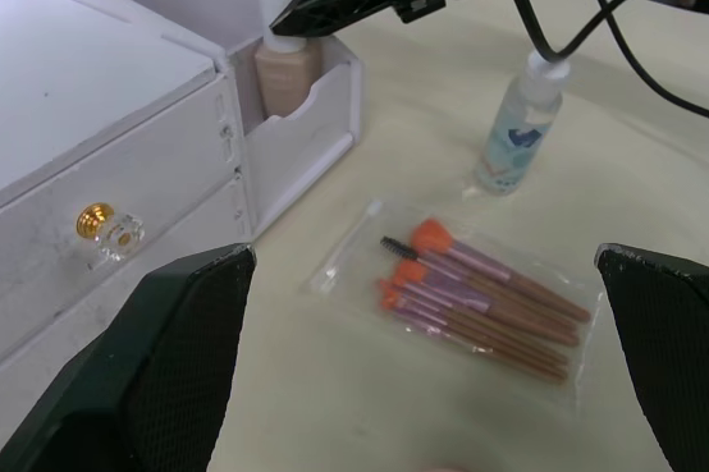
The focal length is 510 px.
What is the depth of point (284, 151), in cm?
28.9
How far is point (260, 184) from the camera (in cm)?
28.0
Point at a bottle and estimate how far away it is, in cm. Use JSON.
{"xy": [531, 101], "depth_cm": 29.0}
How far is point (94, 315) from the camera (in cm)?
20.0
